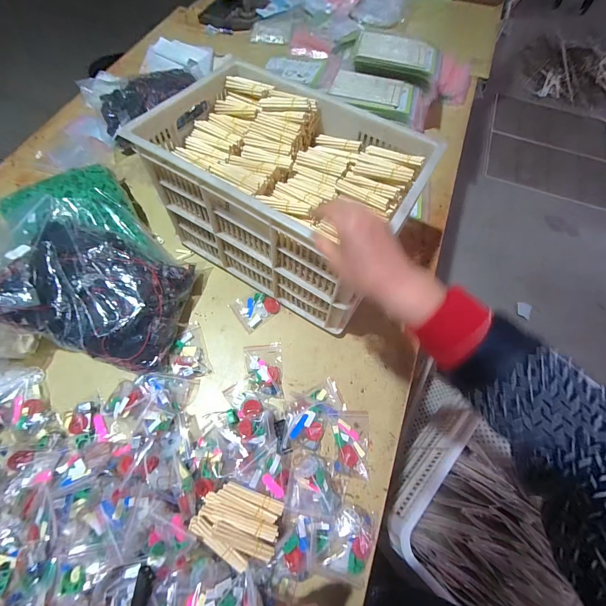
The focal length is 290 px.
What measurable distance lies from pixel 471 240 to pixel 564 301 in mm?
591

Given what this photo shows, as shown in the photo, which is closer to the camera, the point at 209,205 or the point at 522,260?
the point at 209,205

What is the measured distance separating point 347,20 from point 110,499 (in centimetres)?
160.8

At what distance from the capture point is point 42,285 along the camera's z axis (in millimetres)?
514

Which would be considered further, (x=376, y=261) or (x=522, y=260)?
(x=522, y=260)

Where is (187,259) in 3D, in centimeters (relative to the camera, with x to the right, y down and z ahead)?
(-27.2, -10.3, 69.3)

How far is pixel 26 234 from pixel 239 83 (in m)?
0.514

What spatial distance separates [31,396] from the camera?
558 millimetres

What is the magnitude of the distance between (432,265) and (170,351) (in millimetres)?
627

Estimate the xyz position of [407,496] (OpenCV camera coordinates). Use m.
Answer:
(0.246, 0.453, 0.688)

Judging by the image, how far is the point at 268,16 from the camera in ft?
3.590

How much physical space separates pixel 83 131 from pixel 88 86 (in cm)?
15.0

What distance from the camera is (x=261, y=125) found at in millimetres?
566

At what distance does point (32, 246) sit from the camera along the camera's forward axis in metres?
0.528

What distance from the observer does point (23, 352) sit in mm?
586

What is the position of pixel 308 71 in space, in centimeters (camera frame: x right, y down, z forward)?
(1.9, -73.6, 92.9)

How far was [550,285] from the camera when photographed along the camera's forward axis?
1632 millimetres

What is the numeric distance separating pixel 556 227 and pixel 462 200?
0.579 m

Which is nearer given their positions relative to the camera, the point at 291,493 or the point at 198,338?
the point at 291,493

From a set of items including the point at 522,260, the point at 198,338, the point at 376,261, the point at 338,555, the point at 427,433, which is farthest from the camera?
the point at 522,260

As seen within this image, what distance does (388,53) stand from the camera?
0.772 m

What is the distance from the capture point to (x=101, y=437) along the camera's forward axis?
53.7 centimetres

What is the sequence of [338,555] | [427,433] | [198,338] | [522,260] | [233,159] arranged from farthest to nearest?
[522,260] > [427,433] > [198,338] > [233,159] > [338,555]
